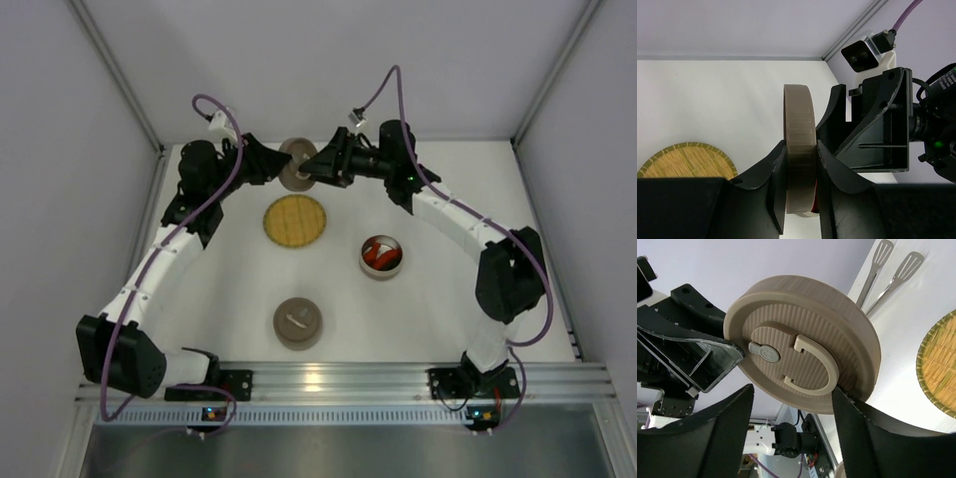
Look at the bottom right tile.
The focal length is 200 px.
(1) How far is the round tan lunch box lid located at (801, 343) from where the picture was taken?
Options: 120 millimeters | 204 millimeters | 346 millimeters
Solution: 120 millimeters
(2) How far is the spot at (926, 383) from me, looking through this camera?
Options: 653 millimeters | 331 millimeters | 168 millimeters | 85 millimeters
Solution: 331 millimeters
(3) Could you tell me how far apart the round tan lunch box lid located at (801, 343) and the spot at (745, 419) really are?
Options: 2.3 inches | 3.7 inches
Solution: 2.3 inches
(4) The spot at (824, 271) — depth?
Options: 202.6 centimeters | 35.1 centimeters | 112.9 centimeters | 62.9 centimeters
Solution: 62.9 centimeters
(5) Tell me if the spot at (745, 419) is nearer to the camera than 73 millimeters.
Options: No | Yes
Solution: No
